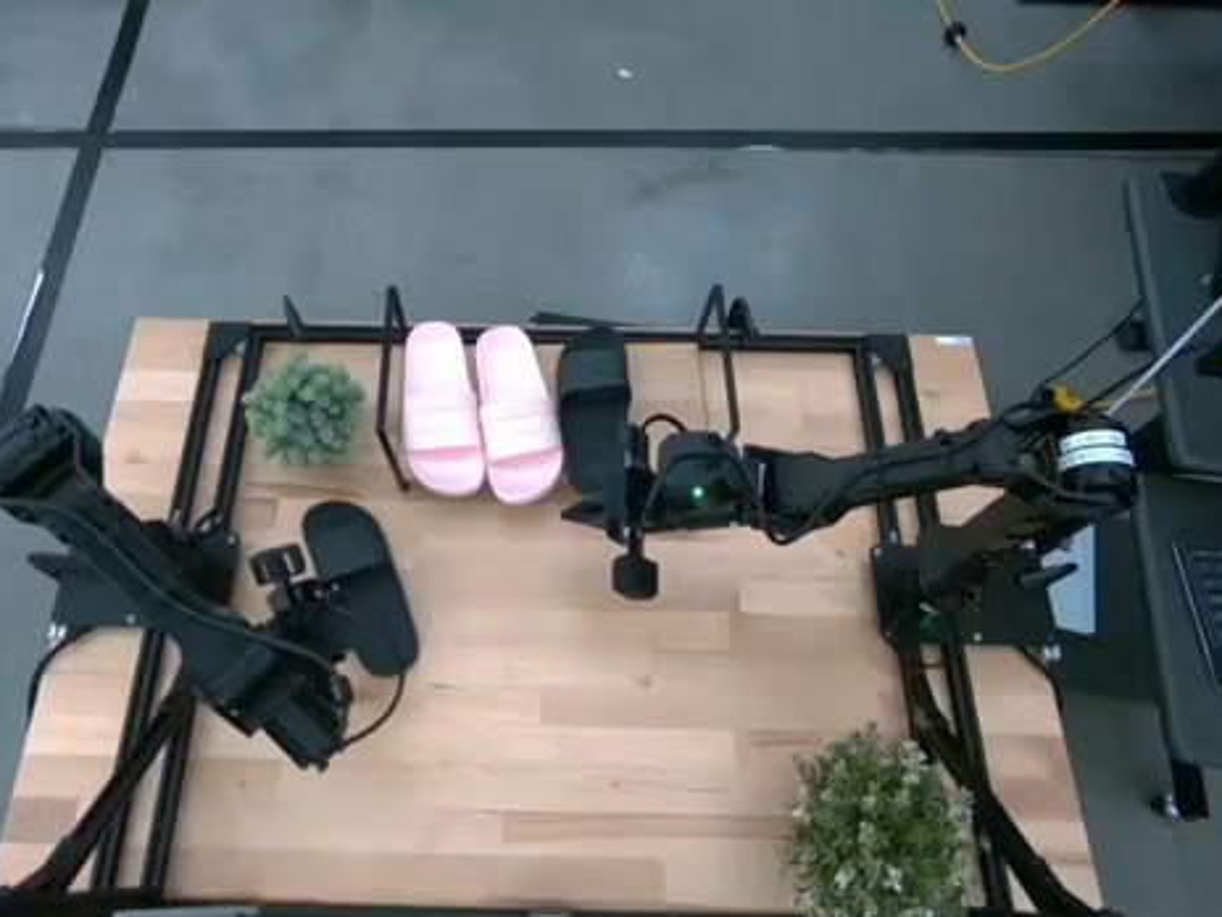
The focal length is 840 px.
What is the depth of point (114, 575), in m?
0.662
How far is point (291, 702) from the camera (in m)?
0.749
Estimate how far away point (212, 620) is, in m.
0.690
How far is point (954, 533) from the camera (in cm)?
89.8
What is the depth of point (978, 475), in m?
0.697
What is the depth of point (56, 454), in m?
0.691
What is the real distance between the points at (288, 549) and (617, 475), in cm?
34.0
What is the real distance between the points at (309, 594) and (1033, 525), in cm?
71.4
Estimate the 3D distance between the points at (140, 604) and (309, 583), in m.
0.227
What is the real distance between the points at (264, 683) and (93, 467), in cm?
22.8
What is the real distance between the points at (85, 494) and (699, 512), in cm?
55.2
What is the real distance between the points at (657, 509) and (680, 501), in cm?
2.6
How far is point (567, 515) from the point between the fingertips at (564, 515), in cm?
1.0
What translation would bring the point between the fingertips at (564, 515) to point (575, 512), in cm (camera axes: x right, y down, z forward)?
1.1, -0.3, -1.1
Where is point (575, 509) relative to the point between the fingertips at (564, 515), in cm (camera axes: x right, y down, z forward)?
1.1, -0.7, -1.5
